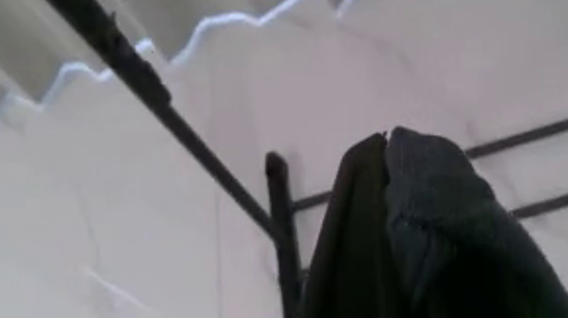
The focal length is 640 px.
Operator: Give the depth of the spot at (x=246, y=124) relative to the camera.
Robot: The depth is 54.2in.
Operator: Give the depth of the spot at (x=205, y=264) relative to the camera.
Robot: The depth is 48.2in.
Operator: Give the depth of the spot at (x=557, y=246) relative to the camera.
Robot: The depth is 39.2in.
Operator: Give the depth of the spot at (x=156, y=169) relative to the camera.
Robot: The depth is 54.9in.
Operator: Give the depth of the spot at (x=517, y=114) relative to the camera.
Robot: The depth is 45.5in.
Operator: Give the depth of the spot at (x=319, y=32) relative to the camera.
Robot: The depth is 56.9in.
